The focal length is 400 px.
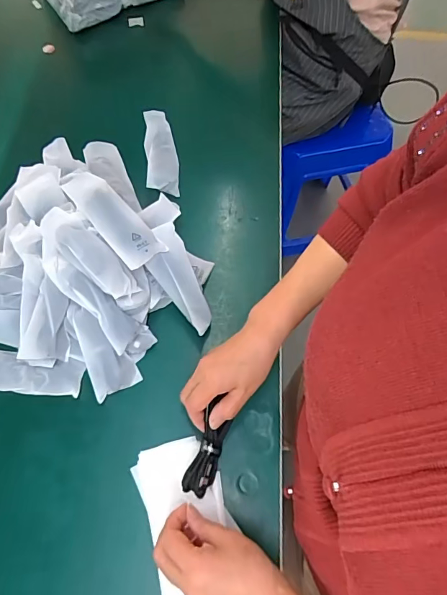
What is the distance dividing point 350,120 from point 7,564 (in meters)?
1.074

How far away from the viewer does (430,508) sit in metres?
0.185

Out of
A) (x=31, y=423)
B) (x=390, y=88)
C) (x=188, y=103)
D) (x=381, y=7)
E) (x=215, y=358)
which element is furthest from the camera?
(x=188, y=103)

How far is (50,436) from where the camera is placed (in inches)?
19.52

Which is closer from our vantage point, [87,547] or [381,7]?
[87,547]

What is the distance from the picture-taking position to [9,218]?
555mm

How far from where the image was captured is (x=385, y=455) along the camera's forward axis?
0.686ft

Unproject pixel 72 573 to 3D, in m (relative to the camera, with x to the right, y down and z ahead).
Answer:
(-0.168, 0.303, 0.458)

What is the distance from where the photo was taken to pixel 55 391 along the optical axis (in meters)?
0.501

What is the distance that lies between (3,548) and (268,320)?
15.34 inches

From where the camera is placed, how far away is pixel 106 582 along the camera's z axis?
0.459 meters

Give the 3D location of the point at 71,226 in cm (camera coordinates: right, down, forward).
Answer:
(-19.8, -9.3, 51.1)

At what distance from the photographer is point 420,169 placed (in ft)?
0.750

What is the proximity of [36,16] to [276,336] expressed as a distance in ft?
2.965

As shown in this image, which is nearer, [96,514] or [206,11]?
[96,514]

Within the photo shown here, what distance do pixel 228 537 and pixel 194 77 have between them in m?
0.999

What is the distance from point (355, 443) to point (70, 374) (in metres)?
0.394

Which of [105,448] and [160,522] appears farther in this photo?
[105,448]

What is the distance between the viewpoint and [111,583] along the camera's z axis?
1.507 ft

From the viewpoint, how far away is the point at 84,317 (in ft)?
1.637

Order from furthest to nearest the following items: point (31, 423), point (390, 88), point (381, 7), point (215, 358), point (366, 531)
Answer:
point (390, 88) > point (381, 7) > point (31, 423) > point (215, 358) > point (366, 531)

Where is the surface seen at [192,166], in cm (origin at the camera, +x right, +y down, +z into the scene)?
(-9.0, -37.4, 112.1)

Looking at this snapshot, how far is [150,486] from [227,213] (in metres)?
0.397
